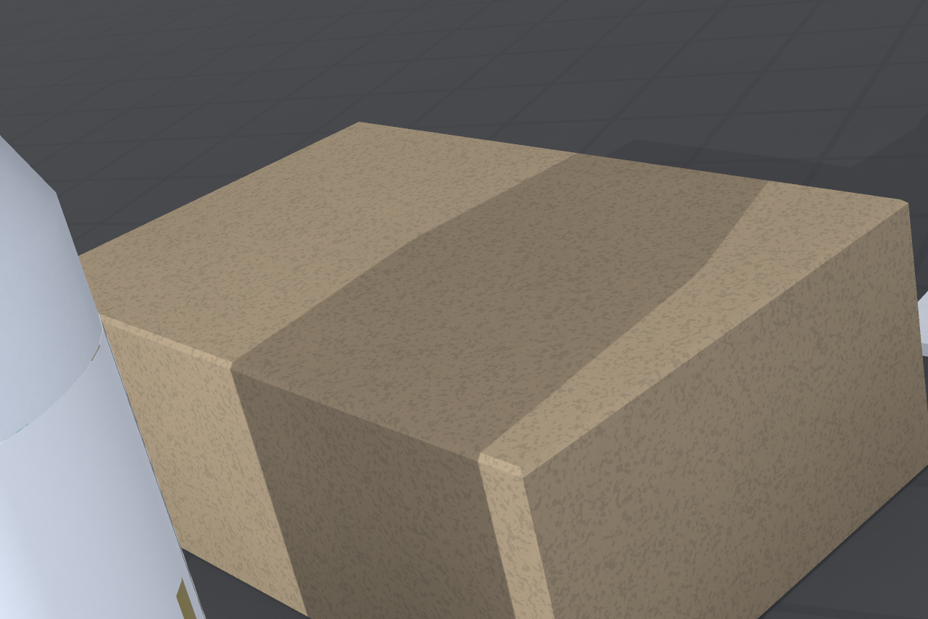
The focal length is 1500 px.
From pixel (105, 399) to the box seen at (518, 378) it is 6.7 centimeters.
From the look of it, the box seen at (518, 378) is 19.8 centimeters from the camera.
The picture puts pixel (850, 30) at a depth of 45.9 centimeters.
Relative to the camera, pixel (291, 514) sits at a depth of 22.8 centimeters.
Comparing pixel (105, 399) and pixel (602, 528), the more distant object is pixel (602, 528).
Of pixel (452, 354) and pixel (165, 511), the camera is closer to pixel (165, 511).
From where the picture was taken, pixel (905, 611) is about 21.3 centimeters away.
